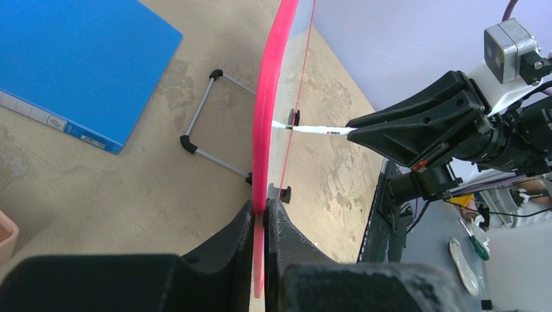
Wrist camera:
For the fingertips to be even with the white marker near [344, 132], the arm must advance 15.8 cm.
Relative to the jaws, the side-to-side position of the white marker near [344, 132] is 8.1 cm to the right.
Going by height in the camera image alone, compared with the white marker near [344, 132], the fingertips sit lower.
